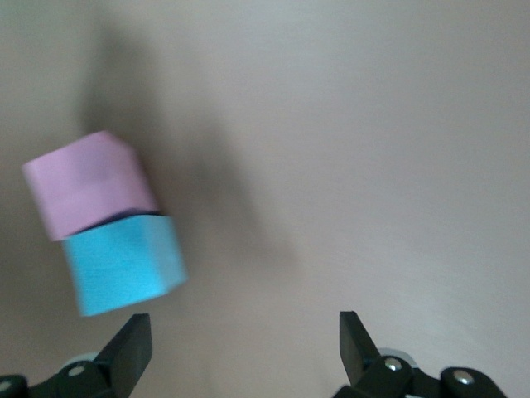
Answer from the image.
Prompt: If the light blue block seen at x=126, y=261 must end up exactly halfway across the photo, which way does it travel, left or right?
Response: Right.

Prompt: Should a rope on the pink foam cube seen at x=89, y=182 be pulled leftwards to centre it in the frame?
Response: No.

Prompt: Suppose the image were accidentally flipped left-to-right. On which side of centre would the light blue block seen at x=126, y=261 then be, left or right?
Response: Right.

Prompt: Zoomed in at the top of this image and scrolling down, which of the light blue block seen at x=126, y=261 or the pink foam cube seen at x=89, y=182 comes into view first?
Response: The pink foam cube.

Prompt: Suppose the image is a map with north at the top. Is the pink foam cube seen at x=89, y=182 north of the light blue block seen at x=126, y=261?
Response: Yes.

